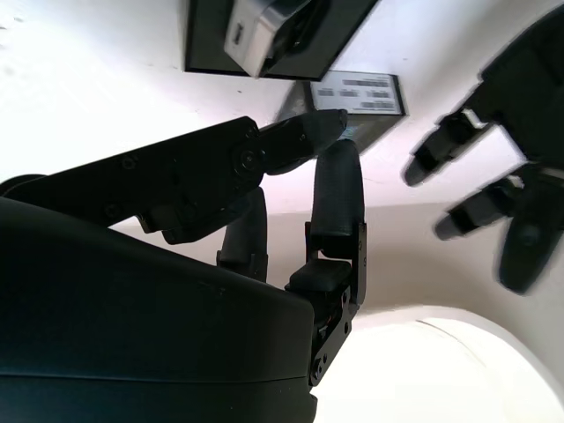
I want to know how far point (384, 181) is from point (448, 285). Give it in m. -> around 0.493 meters
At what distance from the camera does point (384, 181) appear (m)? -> around 0.613 meters
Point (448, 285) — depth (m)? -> around 0.939 meters
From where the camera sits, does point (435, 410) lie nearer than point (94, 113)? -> no
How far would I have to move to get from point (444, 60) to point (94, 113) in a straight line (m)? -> around 0.291 meters
